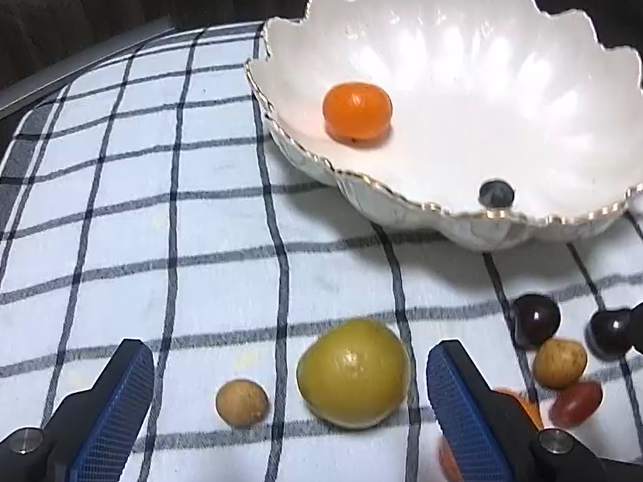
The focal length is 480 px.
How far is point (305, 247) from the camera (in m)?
0.273
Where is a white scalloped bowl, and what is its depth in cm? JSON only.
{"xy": [568, 70], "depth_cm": 32.4}
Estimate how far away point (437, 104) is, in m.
0.347
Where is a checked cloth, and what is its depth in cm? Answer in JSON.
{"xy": [157, 240], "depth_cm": 28.4}
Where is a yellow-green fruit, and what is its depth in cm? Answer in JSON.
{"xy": [352, 383], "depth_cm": 18.0}
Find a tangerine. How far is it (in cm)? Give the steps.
Location: (356, 112)
Opposite edges: (323, 114), (392, 114)
Apparent span = 392 - 323 = 69 px
Actual span: about 4.6 cm
Distance = focal length * actual span / apparent span = 480 * 4.6 / 69 = 32.0 cm
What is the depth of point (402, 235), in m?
0.274
